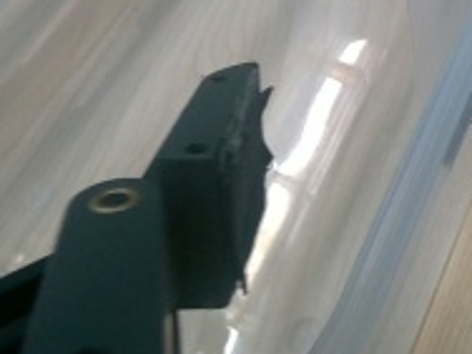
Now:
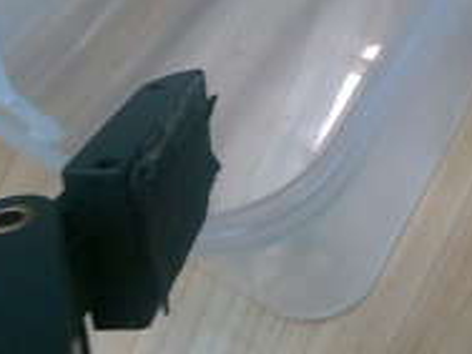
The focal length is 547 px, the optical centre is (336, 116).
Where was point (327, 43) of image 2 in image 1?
[309, 60]
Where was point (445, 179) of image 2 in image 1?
out of view
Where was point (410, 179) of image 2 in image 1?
[429, 236]
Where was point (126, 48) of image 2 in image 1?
[61, 78]
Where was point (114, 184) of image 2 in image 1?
on the gripper
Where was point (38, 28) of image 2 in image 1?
out of view
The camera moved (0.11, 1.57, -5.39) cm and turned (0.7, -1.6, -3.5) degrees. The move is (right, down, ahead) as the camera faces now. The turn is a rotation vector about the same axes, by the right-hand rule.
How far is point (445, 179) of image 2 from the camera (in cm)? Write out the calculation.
Same point in image 1: out of view, so can't triangulate
Depth by eye ~ 22.2 cm
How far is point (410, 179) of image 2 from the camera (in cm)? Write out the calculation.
Same point in image 1: (429, 236)
Lens distortion: small
Without the rotation = (429, 236) rotated by (-0.7, 1.6, 3.5) degrees = (437, 250)
Shift in y = 250 - 179 = 71 px
Pixels from centre = 250 - 116 = 134 px
Depth = (focal length * move down - pixels from centre * move ahead) / shift = (547 * 1.57 - 134 * (-5.39)) / 71 = (858.79 - (-722.26)) / 71 = 1581.05 / 71 = 22.3 cm
